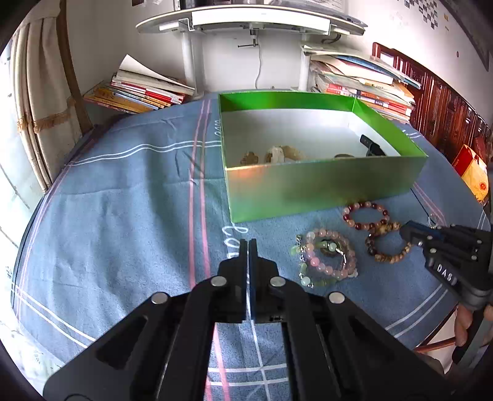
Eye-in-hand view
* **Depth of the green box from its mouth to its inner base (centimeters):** 7 centimeters
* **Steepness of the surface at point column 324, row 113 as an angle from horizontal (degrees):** 84°
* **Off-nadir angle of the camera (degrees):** 41°
